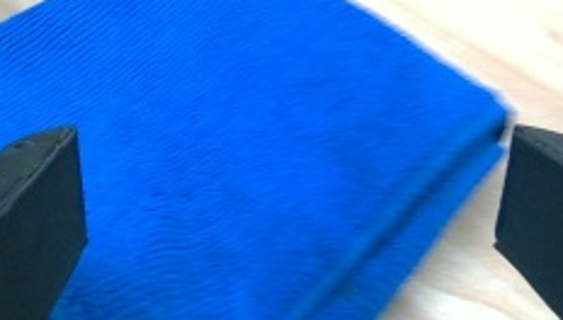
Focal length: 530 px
Q1. Does the folded blue cloth near (219,180) sit beyond the 0.063 metres mark from the camera?
[1] No
[2] Yes
A1. [2] Yes

Q2. How far is the spot at pixel (115,90) located from the folded blue cloth near (219,180)?
[1] 0.047 metres
[2] 0.021 metres
[3] 0.071 metres
[4] 0.031 metres
A2. [1] 0.047 metres

Q3. The spot at pixel (115,90) vs the spot at pixel (40,195): how much deeper into the scene is the first?
[1] 0.163 metres
[2] 0.049 metres
[3] 0.089 metres
A3. [3] 0.089 metres

Q4. Which is farther away in this picture, the spot at pixel (520,214) or the spot at pixel (258,265)?
[1] the spot at pixel (258,265)
[2] the spot at pixel (520,214)
A4. [1] the spot at pixel (258,265)

Q5. Let me know whether the spot at pixel (212,185) is farther from the camera than 0.08 metres.
[1] No
[2] Yes
A5. [2] Yes

